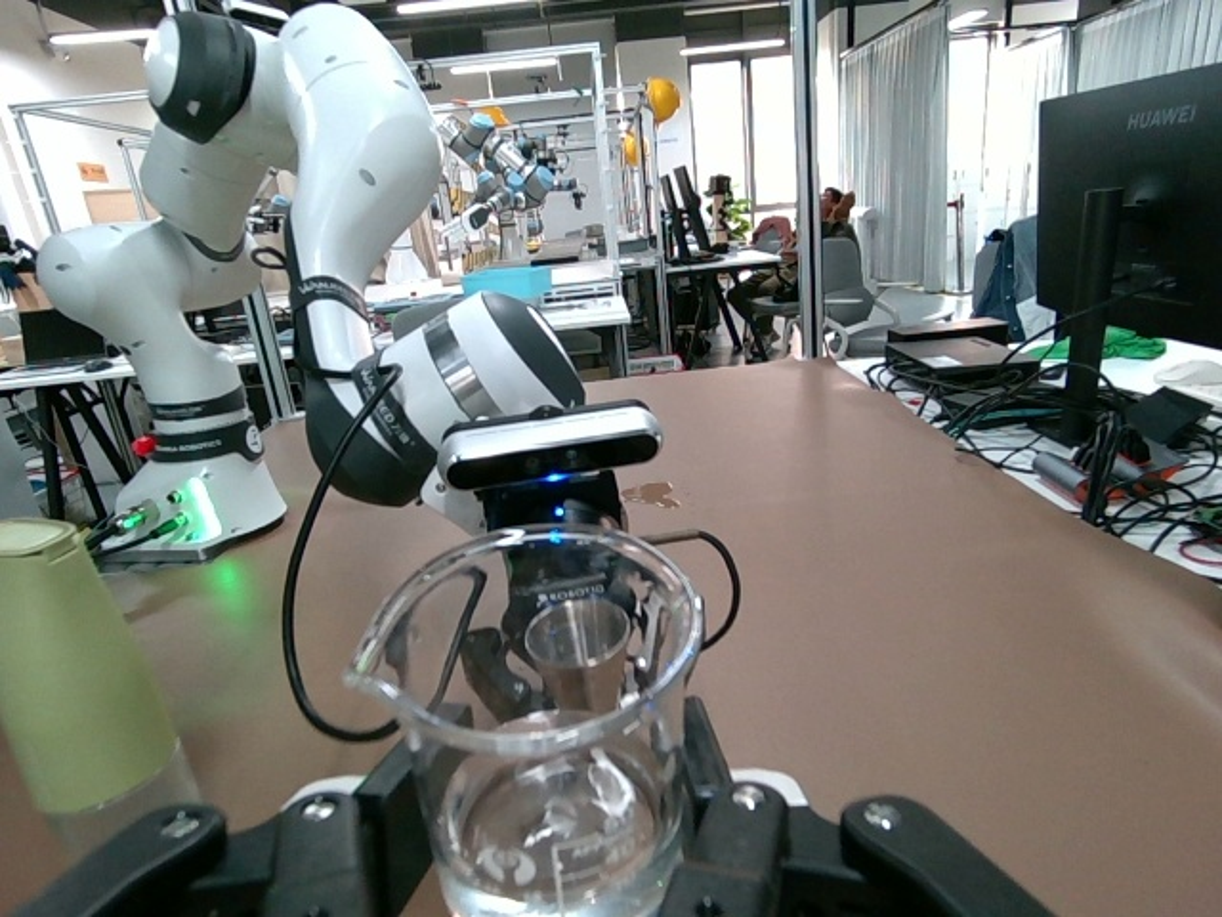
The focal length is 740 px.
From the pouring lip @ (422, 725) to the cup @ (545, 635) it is 3.8 cm.
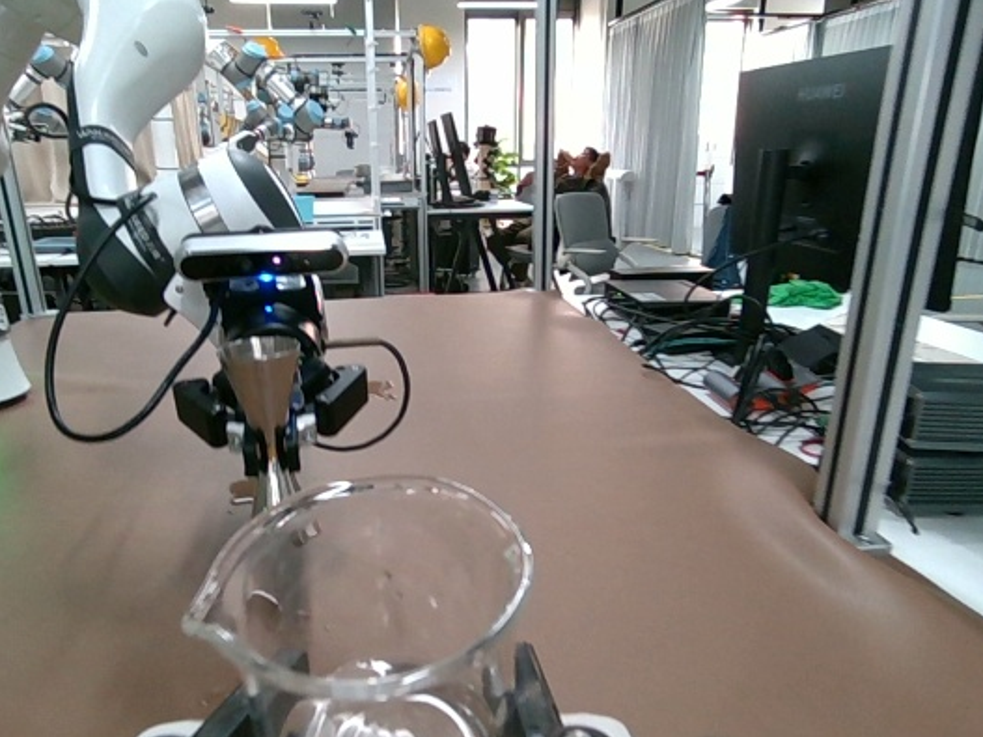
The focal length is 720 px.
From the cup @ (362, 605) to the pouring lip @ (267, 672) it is 3.5 cm.
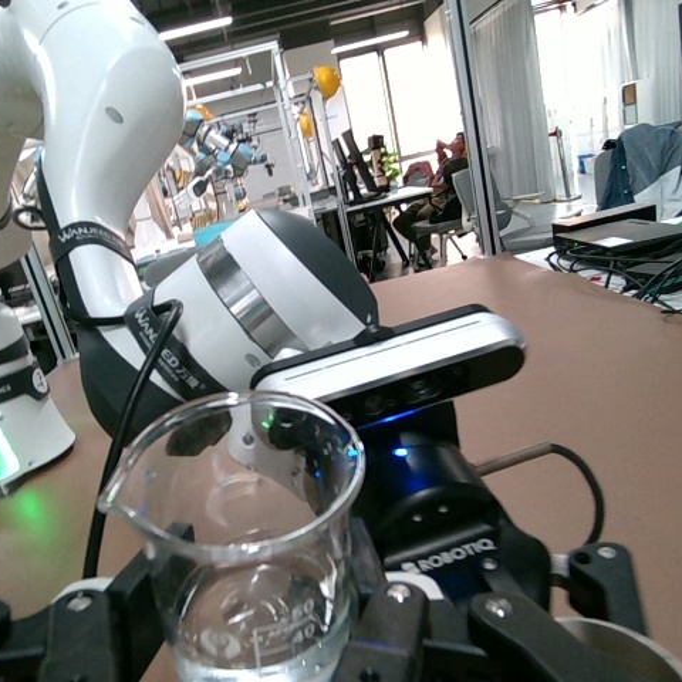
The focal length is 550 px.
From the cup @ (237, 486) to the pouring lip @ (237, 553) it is 3.8 cm.
